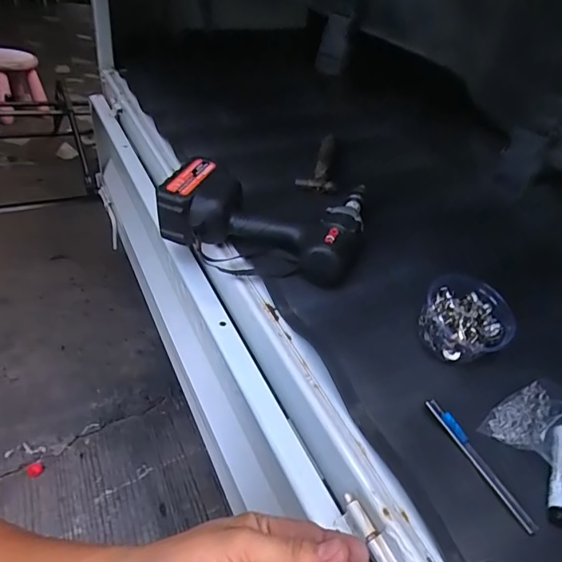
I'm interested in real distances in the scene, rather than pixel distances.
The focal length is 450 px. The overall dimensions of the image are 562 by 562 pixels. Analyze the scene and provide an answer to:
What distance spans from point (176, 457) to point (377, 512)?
2.929ft

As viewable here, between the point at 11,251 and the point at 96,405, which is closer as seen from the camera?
the point at 96,405

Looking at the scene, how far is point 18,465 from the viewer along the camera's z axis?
1.10 meters

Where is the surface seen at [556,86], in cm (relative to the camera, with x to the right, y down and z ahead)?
(20.4, -14.4, 33.6)

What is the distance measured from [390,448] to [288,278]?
0.741 ft

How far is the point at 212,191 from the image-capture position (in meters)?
0.57

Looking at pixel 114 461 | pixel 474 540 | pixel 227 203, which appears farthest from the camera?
pixel 114 461

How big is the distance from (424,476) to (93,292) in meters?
1.27

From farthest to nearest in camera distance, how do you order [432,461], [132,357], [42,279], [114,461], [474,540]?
[42,279] > [132,357] > [114,461] > [432,461] > [474,540]

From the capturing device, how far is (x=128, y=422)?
4.034ft

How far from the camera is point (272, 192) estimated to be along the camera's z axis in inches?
28.23

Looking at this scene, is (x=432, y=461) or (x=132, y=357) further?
(x=132, y=357)

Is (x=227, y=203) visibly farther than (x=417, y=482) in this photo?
Yes

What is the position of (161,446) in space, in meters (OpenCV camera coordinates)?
(-0.310, 0.431, 1.180)

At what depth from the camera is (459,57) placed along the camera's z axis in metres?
0.43

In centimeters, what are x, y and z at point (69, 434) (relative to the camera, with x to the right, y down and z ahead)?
(-54.5, 39.5, 116.8)

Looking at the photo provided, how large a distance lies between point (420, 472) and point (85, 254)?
146.3cm

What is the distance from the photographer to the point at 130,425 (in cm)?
122.5

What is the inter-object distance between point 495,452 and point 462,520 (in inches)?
2.96

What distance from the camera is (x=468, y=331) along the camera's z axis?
1.511 feet

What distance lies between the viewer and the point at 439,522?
14.47 inches

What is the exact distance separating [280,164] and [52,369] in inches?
34.04

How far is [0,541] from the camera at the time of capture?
1.000ft
